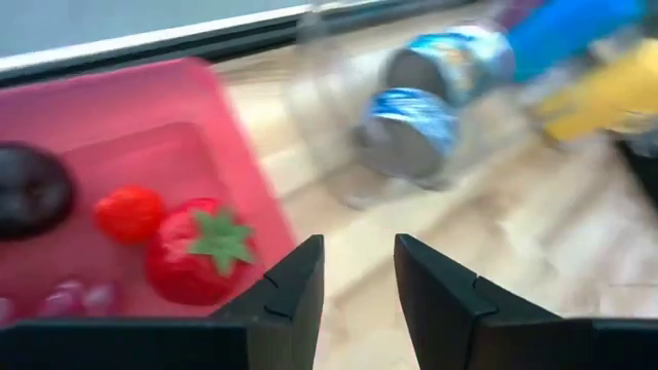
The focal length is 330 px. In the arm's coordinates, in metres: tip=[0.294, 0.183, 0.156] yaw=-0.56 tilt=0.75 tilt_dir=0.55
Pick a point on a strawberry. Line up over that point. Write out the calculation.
Strawberry: at (200, 252)
Spot straight below the gripper: (261, 275)
Offset right in the picture ≈ -0.047 m
Offset up in the picture ≈ 0.008 m
Picture right, in the arm's axes = (cos(yaw), sin(yaw)) = (cos(-0.56), sin(-0.56)) = (0.847, -0.531)
Picture up, in the arm's axes = (-sin(yaw), cos(yaw)) = (0.531, 0.847)
Move = offset right × picture right + offset up × picture up = -0.047 × (0.847, -0.531) + 0.008 × (0.531, 0.847) = (-0.036, 0.032) m
New position = tip + move = (0.294, 0.183) + (-0.036, 0.032) = (0.258, 0.215) m
Distance to move = √((-0.036)² + 0.032²) = 0.048 m
Already lined up (within 0.02 m)? 0.048 ≥ 0.02, so no
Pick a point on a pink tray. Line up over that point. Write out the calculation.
Pink tray: at (222, 103)
Spot straight below the gripper: (261, 275)
Offset right in the picture ≈ -0.045 m
Offset up in the picture ≈ 0.106 m
Picture right, in the arm's axes = (cos(yaw), sin(yaw)) = (cos(-0.56), sin(-0.56)) = (0.847, -0.531)
Picture up, in the arm's axes = (-sin(yaw), cos(yaw)) = (0.531, 0.847)
Move = offset right × picture right + offset up × picture up = -0.045 × (0.847, -0.531) + 0.106 × (0.531, 0.847) = (0.018, 0.114) m
New position = tip + move = (0.294, 0.183) + (0.018, 0.114) = (0.312, 0.297) m
Distance to move = √(0.018² + 0.114²) = 0.115 m
Already lined up (within 0.02 m)? 0.115 ≥ 0.02, so no
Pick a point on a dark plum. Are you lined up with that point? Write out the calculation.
Dark plum: at (30, 190)
Spot straight below the gripper: (261, 275)
Offset right in the picture ≈ -0.138 m
Offset up in the picture ≈ 0.039 m
Picture right, in the arm's axes = (cos(yaw), sin(yaw)) = (cos(-0.56), sin(-0.56)) = (0.847, -0.531)
Picture up, in the arm's axes = (-sin(yaw), cos(yaw)) = (0.531, 0.847)
Move = offset right × picture right + offset up × picture up = -0.138 × (0.847, -0.531) + 0.039 × (0.531, 0.847) = (-0.096, 0.106) m
New position = tip + move = (0.294, 0.183) + (-0.096, 0.106) = (0.198, 0.289) m
Distance to move = √((-0.096)² + 0.106²) = 0.143 m
Lined up (within 0.02 m)? 0.143 ≥ 0.02, so no
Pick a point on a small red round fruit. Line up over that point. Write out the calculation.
Small red round fruit: at (130, 214)
Spot straight below the gripper: (261, 275)
Offset right in the picture ≈ -0.089 m
Offset up in the picture ≈ 0.031 m
Picture right, in the arm's axes = (cos(yaw), sin(yaw)) = (cos(-0.56), sin(-0.56)) = (0.847, -0.531)
Picture up, in the arm's axes = (-sin(yaw), cos(yaw)) = (0.531, 0.847)
Move = offset right × picture right + offset up × picture up = -0.089 × (0.847, -0.531) + 0.031 × (0.531, 0.847) = (-0.059, 0.074) m
New position = tip + move = (0.294, 0.183) + (-0.059, 0.074) = (0.235, 0.257) m
Distance to move = √((-0.059)² + 0.074²) = 0.095 m
Already lined up (within 0.02 m)? 0.095 ≥ 0.02, so no
